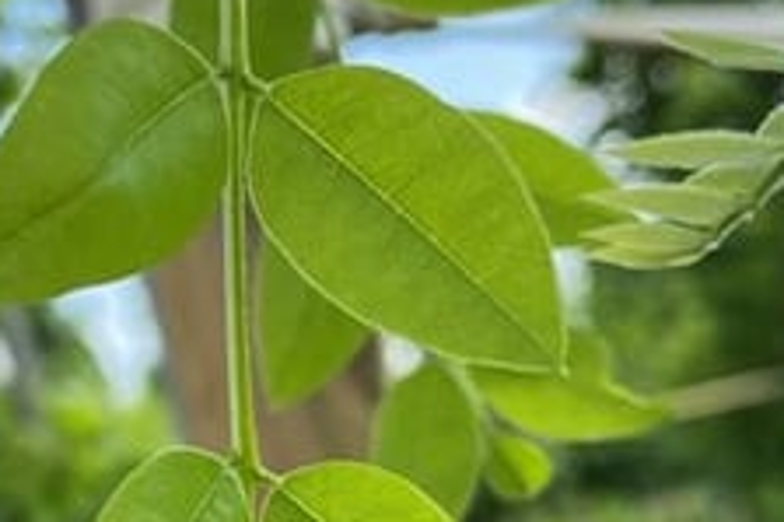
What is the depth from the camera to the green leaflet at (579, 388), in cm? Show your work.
Opposite edges: (481, 403), (662, 404)
Real size across the line of sight ≈ 2.2 cm
Size in pixels = √((662 − 481)² + (404 − 403)²) = 181 px
Focal length ≈ 2230 px
Depth = focal length × real size / size in pixels = 2230 × 2.2 / 181 = 27.1 cm
